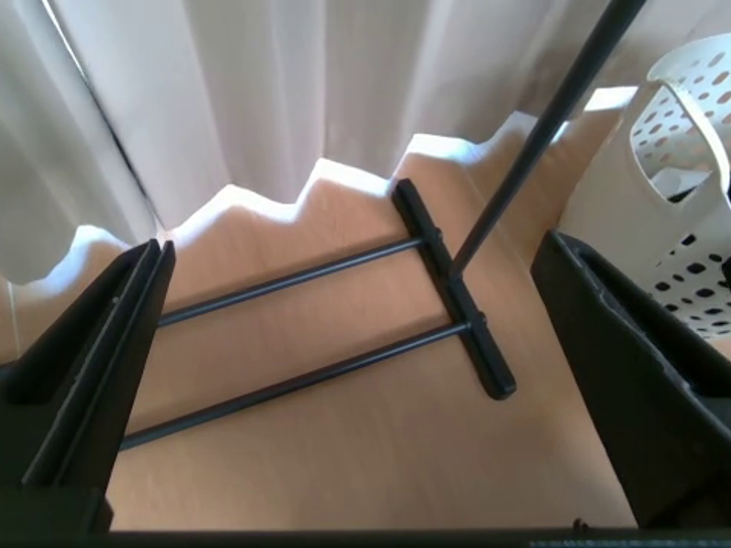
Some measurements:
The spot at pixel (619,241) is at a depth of 0.717 m.
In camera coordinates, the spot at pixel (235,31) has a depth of 0.570 m.
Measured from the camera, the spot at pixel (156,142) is 0.644 m away.
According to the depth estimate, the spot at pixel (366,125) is 0.836 m from the camera.
